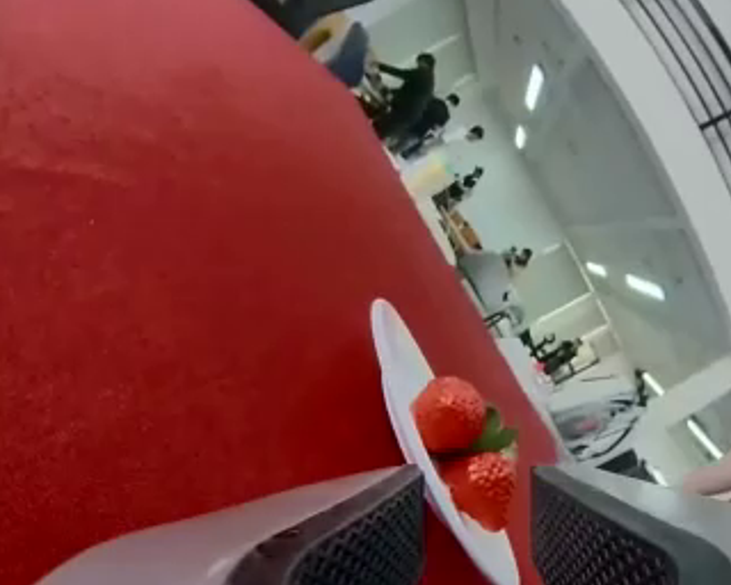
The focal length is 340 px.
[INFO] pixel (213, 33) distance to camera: 8.7 in
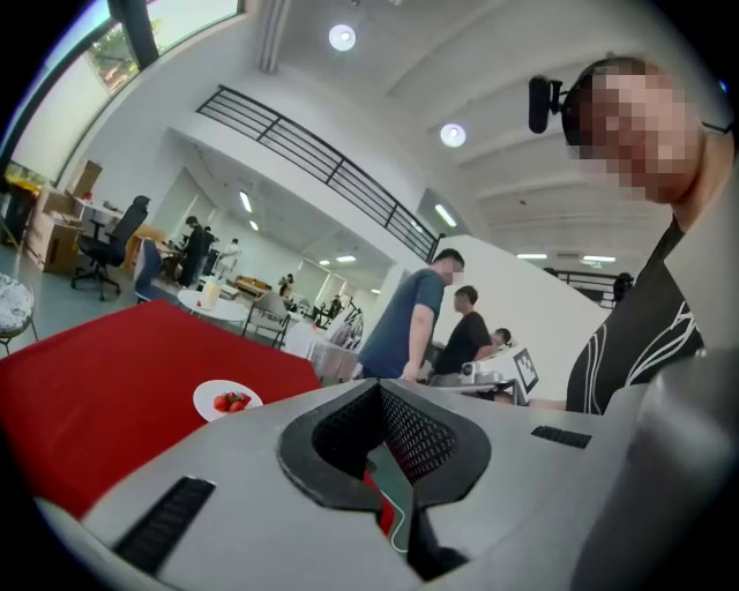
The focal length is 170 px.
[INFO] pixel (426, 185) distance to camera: 165.6 in
